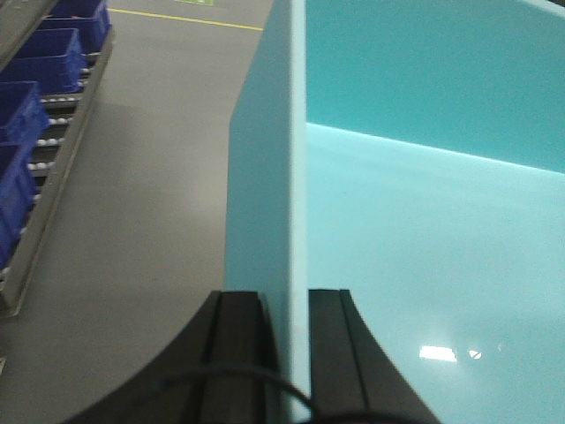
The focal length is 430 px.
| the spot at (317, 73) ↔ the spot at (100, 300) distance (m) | 1.17 |
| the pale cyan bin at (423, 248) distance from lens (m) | 0.22 |
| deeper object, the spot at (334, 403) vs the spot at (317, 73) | spot at (317, 73) |
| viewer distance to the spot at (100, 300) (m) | 1.20 |
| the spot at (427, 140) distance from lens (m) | 0.24 |
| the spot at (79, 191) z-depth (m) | 1.60 |
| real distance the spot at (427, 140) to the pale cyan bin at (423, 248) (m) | 0.06 |
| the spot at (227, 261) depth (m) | 0.20 |
